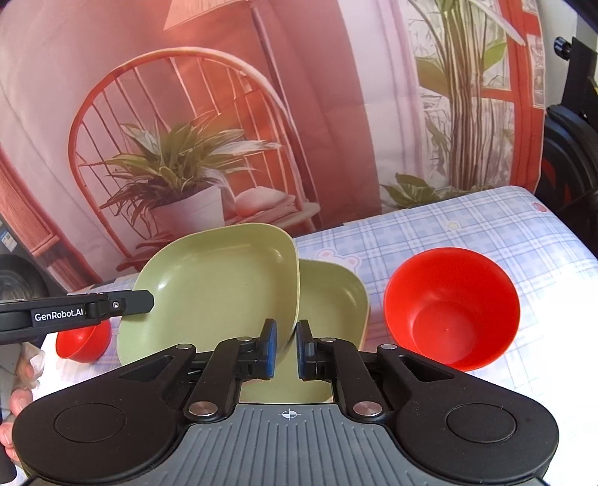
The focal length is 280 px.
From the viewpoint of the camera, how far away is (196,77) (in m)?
0.316

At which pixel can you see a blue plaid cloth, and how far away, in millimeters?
(467,224), 302 millimeters

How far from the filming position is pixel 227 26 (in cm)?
26.5

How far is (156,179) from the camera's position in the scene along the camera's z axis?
427mm

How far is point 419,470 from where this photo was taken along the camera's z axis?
36 mm

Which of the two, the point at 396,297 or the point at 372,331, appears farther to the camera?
the point at 372,331

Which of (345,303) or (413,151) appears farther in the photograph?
(413,151)

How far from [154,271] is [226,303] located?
7.2 centimetres

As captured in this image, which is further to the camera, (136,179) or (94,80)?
(136,179)

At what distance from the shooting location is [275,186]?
0.464 metres

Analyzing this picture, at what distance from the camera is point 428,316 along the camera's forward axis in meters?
0.237

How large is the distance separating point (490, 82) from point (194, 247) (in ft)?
1.656

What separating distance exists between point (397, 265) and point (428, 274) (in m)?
0.063

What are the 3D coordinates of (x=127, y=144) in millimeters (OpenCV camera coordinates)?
(-258, -189, 375)

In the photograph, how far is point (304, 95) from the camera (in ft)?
1.147

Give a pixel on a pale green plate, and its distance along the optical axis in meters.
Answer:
[217,284], 0.204 meters

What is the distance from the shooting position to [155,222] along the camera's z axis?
0.494 m

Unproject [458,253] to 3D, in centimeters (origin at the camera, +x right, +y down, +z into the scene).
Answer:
(15.8, -0.6, 22.3)

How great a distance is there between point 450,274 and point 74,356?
18.64 inches
